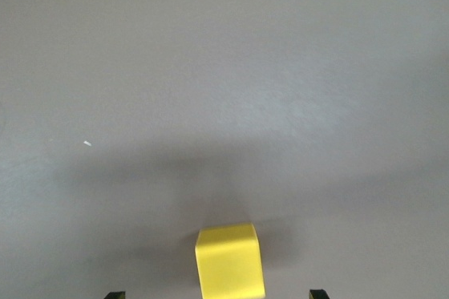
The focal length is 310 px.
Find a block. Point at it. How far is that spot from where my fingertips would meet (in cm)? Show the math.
Where the fingertips would meet: at (218, 296), depth: about 16.4 cm
Block: at (230, 264), depth: about 24.5 cm
Ahead = object depth - fingertip depth = 24.5 - 16.4 = 8.1 cm
Right of the fingertips: about 0.5 cm
Down from the fingertips: about 0.5 cm
Distance = sqrt(ahead^2 + right^2 + down^2) = sqrt(8.1^2 + 0.5^2 + 0.5^2) = 8.1 cm
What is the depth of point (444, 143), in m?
0.280
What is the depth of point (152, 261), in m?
0.289
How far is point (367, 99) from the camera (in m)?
0.272
